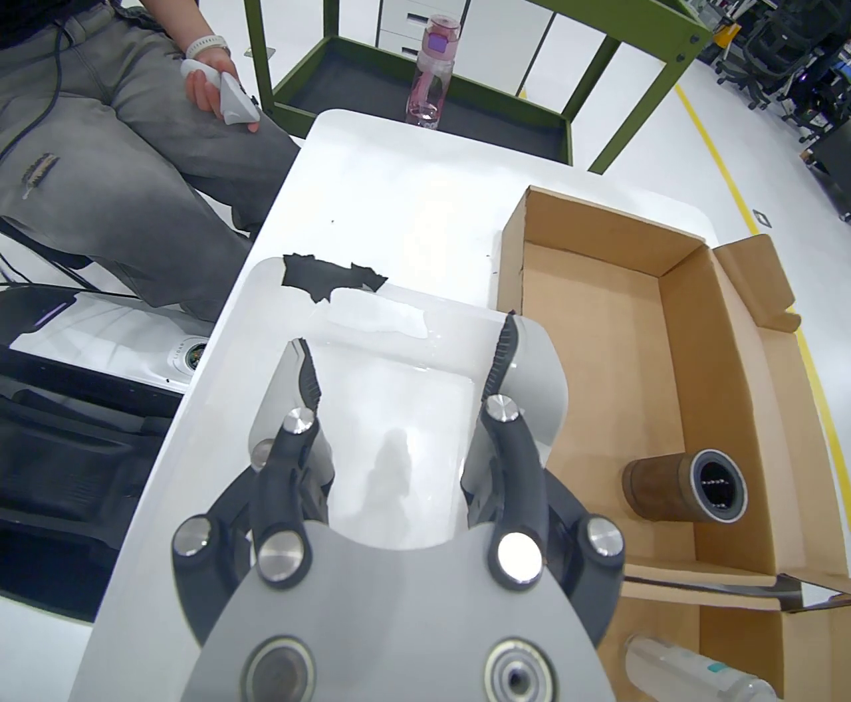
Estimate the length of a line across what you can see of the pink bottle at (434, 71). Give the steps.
Physical size ~ 7.3 cm
Endpoints: (416, 67), (451, 75)
Size in pixels = sqrt((451 - 416)**2 + (75 - 67)**2) = 36 px
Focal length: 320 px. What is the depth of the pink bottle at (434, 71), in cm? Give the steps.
Depth = focal length * physical size / size in pixels = 320 * 7.3 / 36 = 64.9 cm
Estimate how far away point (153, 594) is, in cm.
19.0
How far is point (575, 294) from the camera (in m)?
0.352
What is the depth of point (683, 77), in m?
2.414
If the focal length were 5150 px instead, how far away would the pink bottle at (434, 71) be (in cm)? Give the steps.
Depth = focal length * physical size / size in pixels = 5150 * 7.3 / 36 = 1044.3 cm
